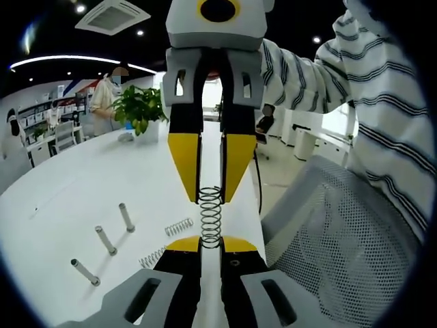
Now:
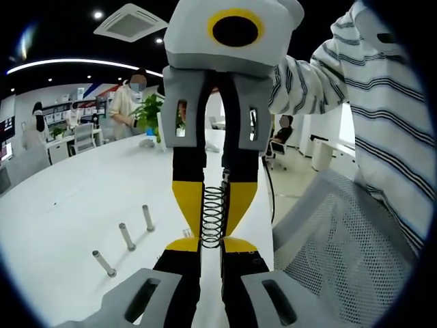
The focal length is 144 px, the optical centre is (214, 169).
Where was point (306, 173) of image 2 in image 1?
[288, 162]
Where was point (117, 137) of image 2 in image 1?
[97, 133]
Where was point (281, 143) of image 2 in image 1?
[263, 133]
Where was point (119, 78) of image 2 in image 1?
[99, 73]
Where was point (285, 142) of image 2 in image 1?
[267, 132]
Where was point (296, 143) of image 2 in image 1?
[278, 133]
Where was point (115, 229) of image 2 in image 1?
[93, 233]
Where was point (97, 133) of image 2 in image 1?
[78, 131]
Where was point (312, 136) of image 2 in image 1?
[294, 125]
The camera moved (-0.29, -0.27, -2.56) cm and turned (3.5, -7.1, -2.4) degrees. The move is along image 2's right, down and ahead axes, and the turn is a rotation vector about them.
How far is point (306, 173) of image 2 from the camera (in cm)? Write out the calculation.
Match in image 1: (288, 162)
Lens distortion: too large to triangulate
Depth ≈ 273.8 cm
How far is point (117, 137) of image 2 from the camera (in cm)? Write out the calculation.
Match in image 1: (97, 133)
Lens distortion: too large to triangulate
Depth ≈ 132.7 cm
